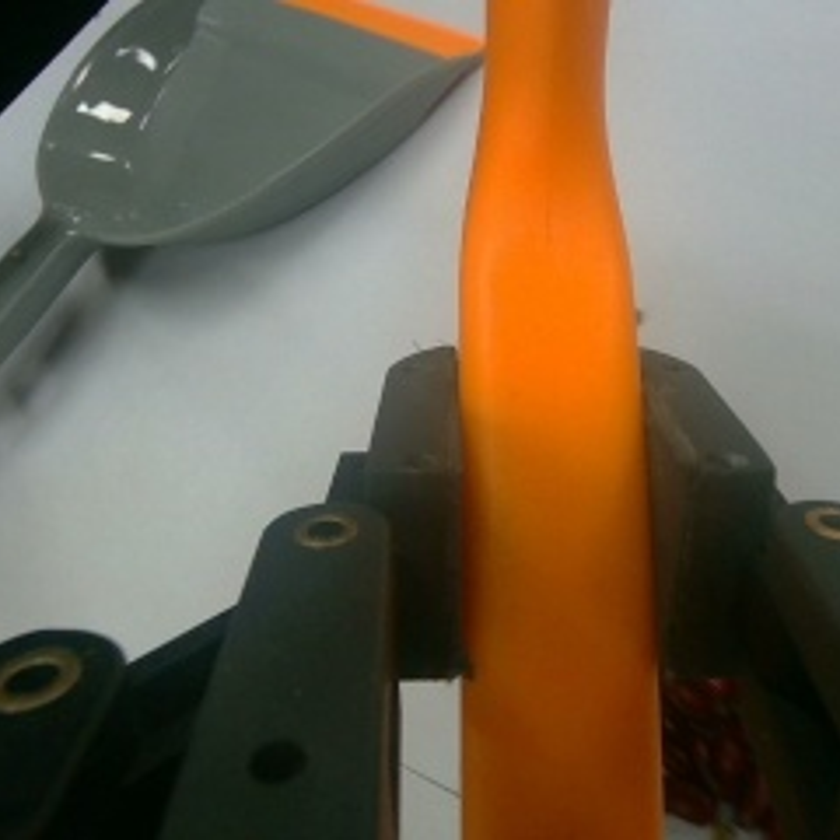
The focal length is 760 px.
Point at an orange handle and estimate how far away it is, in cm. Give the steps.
Position in the image: (561, 775)
Edge pixels: (464, 420), (639, 419)
Span in the image = sqrt((639 - 464)^2 + (420 - 419)^2) = 175 px
Physical span ≈ 2.0 cm
Depth = focal length * physical span / span in the image = 760 * 2.0 / 175 = 8.7 cm
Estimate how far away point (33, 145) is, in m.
0.389
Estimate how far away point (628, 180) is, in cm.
23.5
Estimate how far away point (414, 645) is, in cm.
8.0
